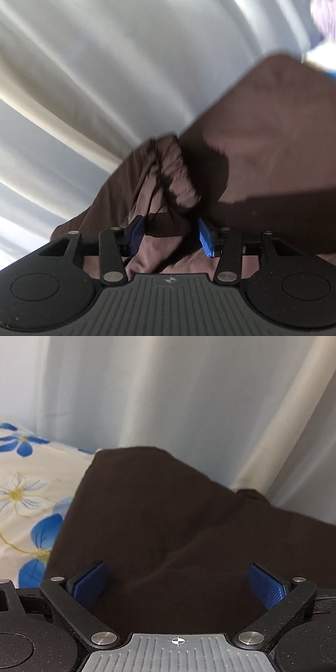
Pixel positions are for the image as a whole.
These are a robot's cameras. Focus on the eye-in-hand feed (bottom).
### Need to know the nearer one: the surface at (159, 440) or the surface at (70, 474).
the surface at (70, 474)

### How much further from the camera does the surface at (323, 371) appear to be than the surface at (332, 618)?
19.4 cm

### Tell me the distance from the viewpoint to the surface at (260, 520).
25.7 cm

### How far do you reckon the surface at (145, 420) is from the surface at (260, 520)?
23.5 cm

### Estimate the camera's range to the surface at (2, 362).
34.9 cm

